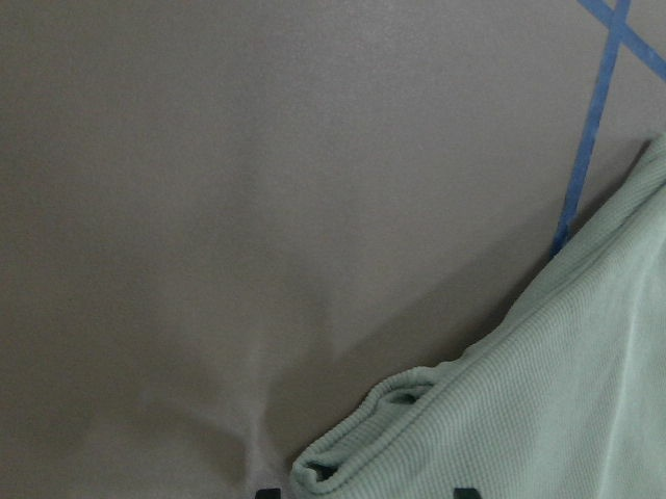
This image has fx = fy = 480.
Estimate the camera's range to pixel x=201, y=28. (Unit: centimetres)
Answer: The depth is 15.2 centimetres.
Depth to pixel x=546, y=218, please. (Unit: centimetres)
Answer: The depth is 22.5 centimetres.
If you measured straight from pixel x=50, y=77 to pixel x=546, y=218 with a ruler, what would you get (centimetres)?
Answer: Around 20.3 centimetres.
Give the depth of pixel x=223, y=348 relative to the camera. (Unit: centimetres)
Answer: It's roughly 16.2 centimetres from the lens.
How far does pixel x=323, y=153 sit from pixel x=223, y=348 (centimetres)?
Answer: approx 7.6 centimetres
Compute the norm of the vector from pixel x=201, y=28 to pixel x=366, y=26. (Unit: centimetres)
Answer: Looks like 6.0 centimetres.
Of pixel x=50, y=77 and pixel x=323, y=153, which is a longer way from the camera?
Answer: I think pixel x=323, y=153.
